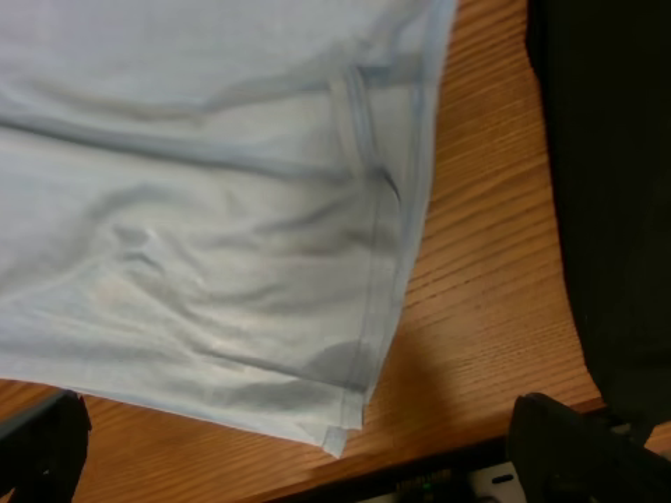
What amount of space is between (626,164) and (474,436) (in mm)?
216

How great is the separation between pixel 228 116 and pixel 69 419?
0.736 ft

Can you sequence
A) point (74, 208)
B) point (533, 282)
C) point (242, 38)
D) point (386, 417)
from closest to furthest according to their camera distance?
point (242, 38)
point (74, 208)
point (533, 282)
point (386, 417)

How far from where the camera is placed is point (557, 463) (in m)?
0.08

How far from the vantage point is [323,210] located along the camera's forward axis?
0.30 meters

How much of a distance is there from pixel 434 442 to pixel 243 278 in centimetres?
19.3

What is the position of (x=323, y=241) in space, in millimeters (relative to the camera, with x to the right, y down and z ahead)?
(-9, -7, 305)

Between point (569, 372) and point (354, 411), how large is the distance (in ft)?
0.53

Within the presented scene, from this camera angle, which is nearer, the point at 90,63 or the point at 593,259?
the point at 90,63

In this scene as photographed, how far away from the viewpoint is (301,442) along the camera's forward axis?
0.37 metres

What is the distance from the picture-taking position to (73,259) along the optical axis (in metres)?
0.30

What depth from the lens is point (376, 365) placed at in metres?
0.34

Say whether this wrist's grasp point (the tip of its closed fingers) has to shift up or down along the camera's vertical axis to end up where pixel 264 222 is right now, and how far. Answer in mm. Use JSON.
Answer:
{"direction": "up", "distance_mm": 54}

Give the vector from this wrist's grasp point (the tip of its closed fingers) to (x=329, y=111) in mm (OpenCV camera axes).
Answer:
(4, -120, 181)

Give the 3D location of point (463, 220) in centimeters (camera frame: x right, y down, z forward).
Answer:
(8.2, -2.0, 30.2)

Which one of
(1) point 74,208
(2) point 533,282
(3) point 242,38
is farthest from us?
(2) point 533,282

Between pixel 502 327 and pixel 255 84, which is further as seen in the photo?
pixel 502 327

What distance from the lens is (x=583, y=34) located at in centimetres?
26.0

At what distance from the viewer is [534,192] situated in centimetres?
29.5

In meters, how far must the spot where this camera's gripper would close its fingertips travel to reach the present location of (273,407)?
0.28

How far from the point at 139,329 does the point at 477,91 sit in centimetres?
27.7

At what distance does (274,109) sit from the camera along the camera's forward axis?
27.4 centimetres

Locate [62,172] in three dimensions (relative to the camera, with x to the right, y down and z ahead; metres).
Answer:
(-0.182, -0.053, 0.286)

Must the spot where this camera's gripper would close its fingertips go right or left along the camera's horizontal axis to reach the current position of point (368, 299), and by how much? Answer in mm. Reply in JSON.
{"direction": "right", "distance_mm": 30}

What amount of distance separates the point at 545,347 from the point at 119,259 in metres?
0.31

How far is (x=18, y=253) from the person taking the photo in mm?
303

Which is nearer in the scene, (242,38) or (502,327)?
(242,38)
